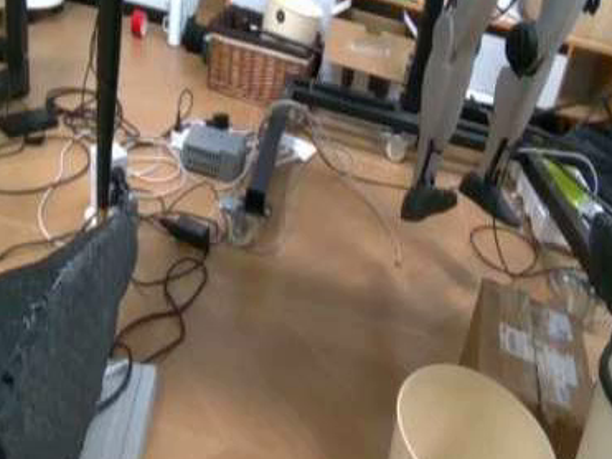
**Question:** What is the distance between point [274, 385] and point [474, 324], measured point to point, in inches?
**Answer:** About 16.6 inches

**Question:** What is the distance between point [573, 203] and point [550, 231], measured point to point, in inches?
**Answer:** About 4.4 inches

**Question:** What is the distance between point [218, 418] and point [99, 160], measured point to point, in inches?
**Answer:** About 20.5 inches

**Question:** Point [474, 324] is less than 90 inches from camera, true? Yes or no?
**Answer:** Yes

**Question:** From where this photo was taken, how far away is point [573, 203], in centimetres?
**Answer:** About 178.6 centimetres

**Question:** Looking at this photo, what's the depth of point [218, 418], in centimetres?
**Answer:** About 102.5 centimetres

